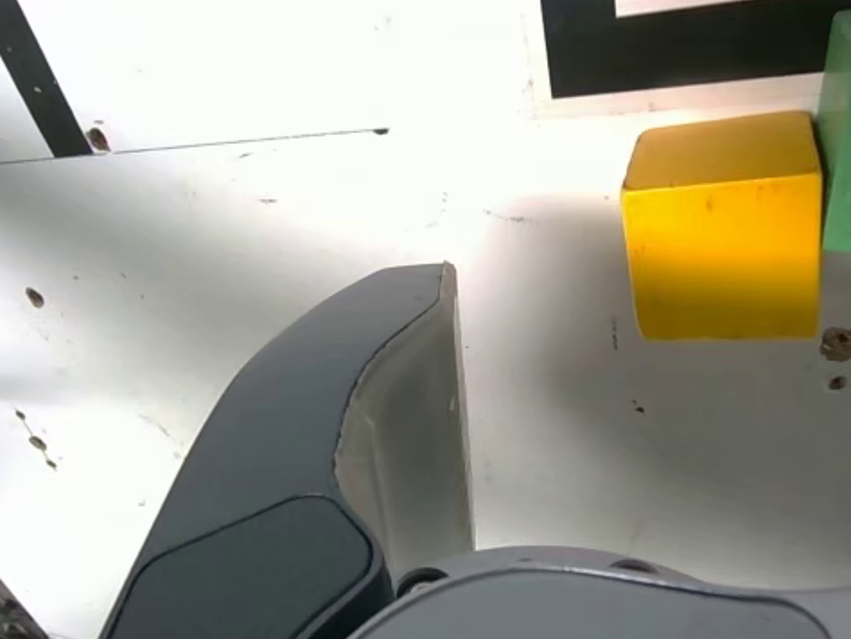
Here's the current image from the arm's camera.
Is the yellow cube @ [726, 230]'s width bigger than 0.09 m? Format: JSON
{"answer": false}

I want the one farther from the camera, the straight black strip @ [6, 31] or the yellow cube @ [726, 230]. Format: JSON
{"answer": "straight black strip"}

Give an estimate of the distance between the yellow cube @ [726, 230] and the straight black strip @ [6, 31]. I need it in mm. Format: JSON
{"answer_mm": 238}

